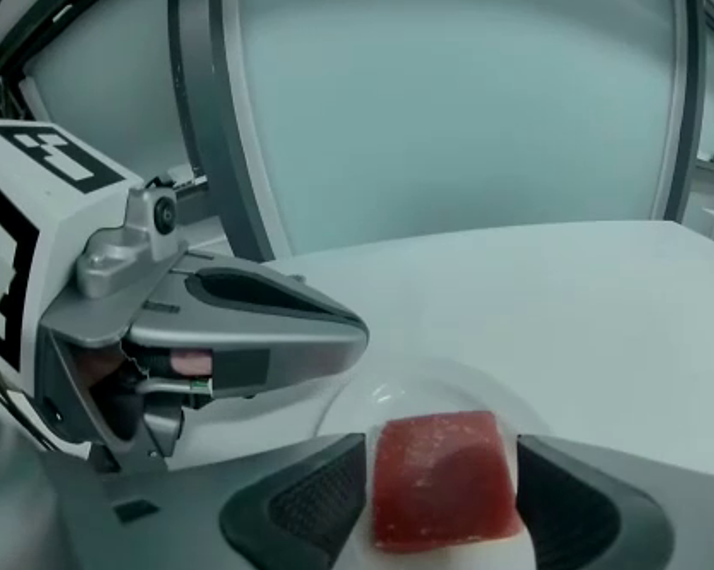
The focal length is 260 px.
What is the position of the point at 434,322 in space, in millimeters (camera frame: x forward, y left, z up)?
(246, -75, -37)

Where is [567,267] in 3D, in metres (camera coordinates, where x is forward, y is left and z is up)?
(0.260, -0.264, 0.029)

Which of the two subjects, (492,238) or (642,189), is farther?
(642,189)

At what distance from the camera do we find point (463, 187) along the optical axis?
0.732 metres

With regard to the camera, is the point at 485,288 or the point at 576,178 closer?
the point at 485,288

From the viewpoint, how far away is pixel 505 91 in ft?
1.909

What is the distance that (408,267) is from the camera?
34.5cm

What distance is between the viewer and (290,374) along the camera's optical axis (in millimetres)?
131

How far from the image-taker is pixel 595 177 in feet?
2.195

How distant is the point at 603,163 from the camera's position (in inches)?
25.15

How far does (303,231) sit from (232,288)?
674mm

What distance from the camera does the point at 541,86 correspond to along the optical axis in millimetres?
556

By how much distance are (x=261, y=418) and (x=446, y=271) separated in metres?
0.263

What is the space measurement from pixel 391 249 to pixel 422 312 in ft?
0.511

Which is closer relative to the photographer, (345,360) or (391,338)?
(345,360)

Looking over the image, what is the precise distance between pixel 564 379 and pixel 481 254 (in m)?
0.221

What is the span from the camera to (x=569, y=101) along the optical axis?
1.844 feet
